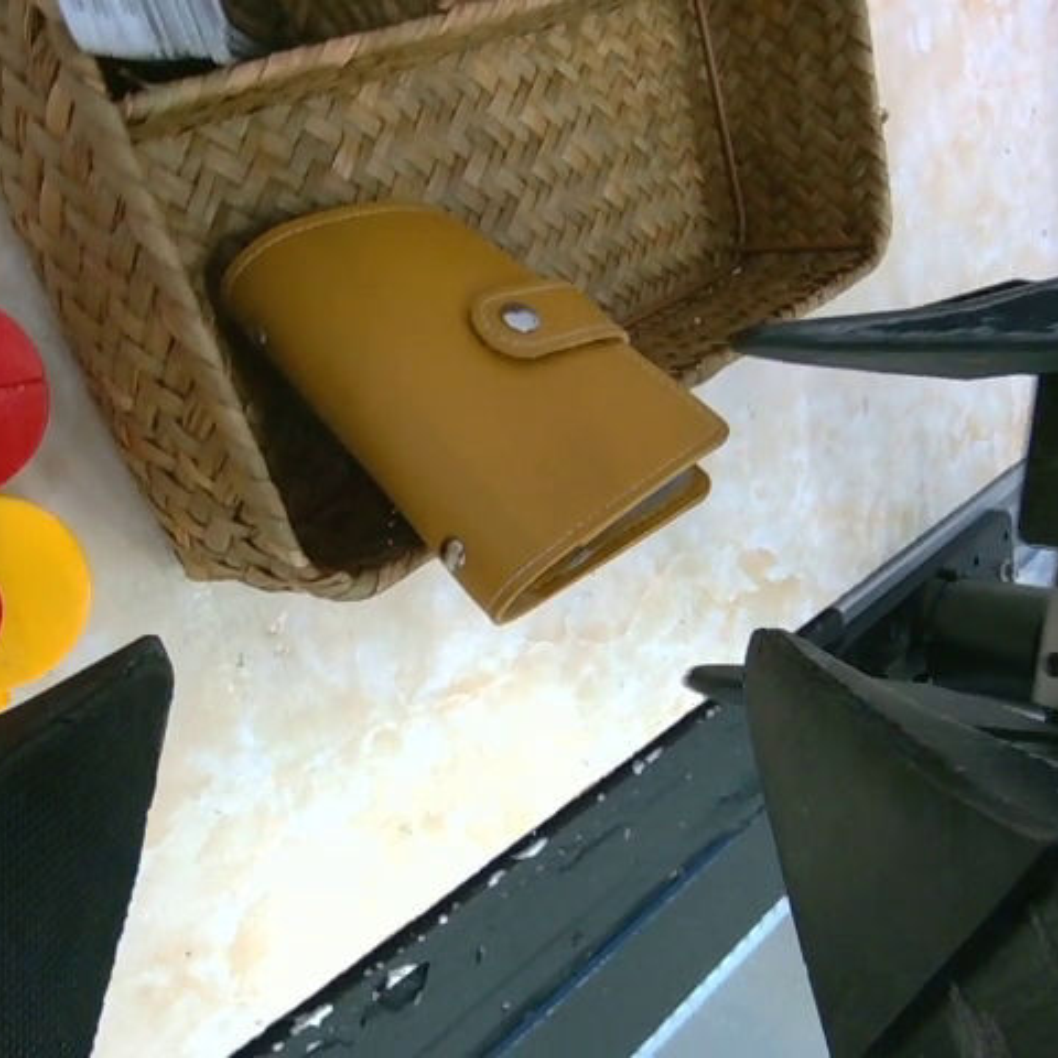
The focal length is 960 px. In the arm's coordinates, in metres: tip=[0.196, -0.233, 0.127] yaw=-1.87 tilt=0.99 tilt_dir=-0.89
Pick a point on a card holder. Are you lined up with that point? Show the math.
Card holder: pixel (461, 406)
Going straight down, the gripper lands at: (215, 585)
Offset right in the image ≈ 0.040 m
Offset up in the image ≈ 0.040 m
Image right, in the arm's axes = (cos(yaw), sin(yaw)) = (cos(-1.87), sin(-1.87)) = (-0.295, -0.956)
Image up, in the arm's axes = (-sin(yaw), cos(yaw)) = (0.956, -0.295)
Move = offset right * image right + offset up * image up = 0.040 * (-0.295, -0.956) + 0.040 * (0.956, -0.295) = (0.026, -0.050) m
Target = tip + move = (0.196, -0.233) + (0.026, -0.050) = (0.222, -0.283) m
Distance to move = sqrt(0.026^2 + (-0.050)^2) = 0.056 m
Lined up (within 0.02 m)? 0.056 >= 0.02, so no
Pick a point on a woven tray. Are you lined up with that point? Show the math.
Woven tray: pixel (574, 133)
Going straight down, the gripper lands at: (215, 585)
Offset right in the image ≈ 0.136 m
Offset up in the image ≈ 0.130 m
Image right, in the arm's axes = (cos(yaw), sin(yaw)) = (cos(-1.87), sin(-1.87)) = (-0.295, -0.956)
Image up, in the arm's axes = (-sin(yaw), cos(yaw)) = (0.956, -0.295)
Move = offset right * image right + offset up * image up = 0.136 * (-0.295, -0.956) + 0.130 * (0.956, -0.295) = (0.084, -0.168) m
Target = tip + move = (0.196, -0.233) + (0.084, -0.168) = (0.280, -0.401) m
Distance to move = sqrt(0.084^2 + (-0.168)^2) = 0.188 m
Lined up (within 0.02 m)? 0.188 >= 0.02, so no
